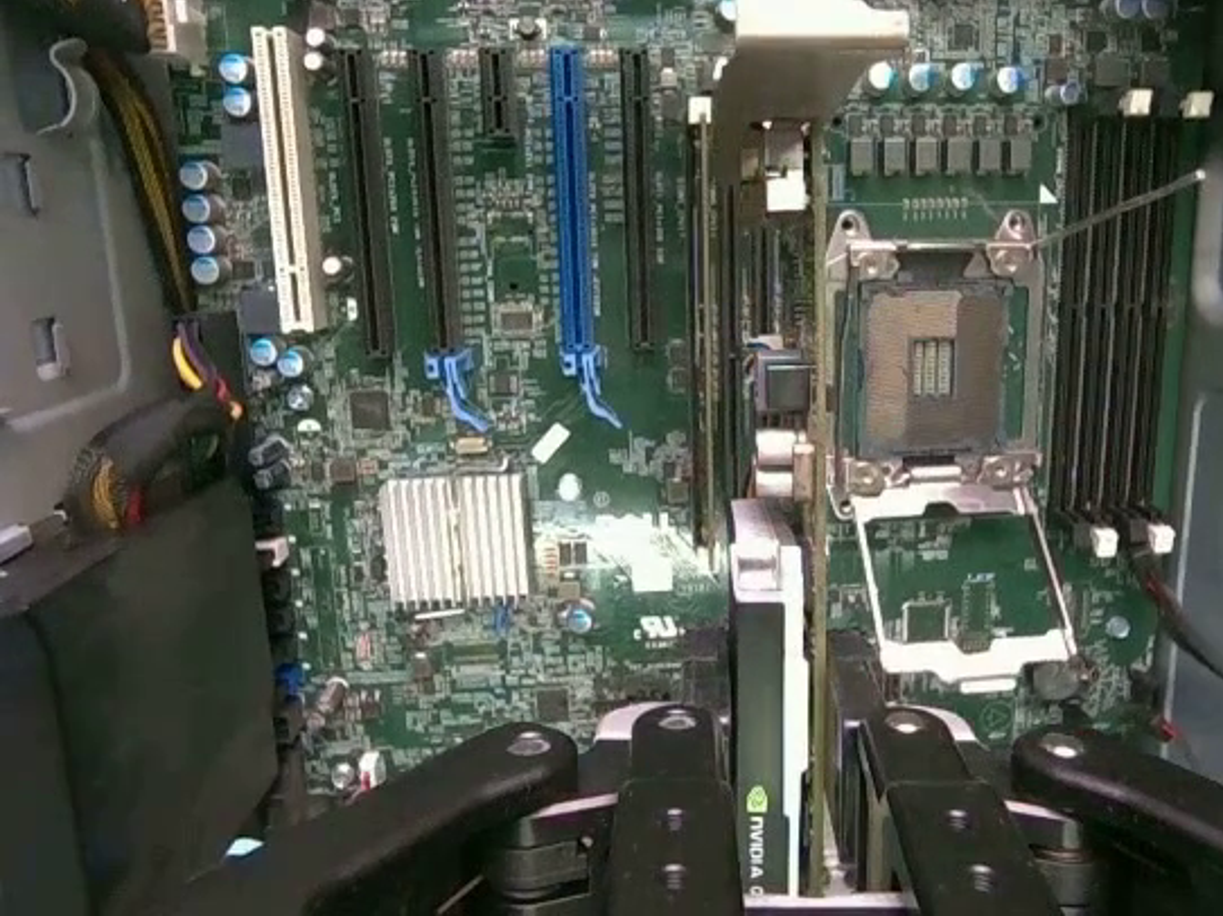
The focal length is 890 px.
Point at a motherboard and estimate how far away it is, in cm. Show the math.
Position in the image: (499, 441)
Edges: (246, 349), (1185, 294)
Span in the image = √((1185 - 246)² + (349 - 294)²) = 941 px
Real span ≈ 30.5 cm
Depth = focal length · real span / span in the image = 890 · 30.5 / 941 = 28.8 cm
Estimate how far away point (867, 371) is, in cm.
29.3
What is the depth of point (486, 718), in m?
0.30
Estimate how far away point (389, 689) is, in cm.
29.7
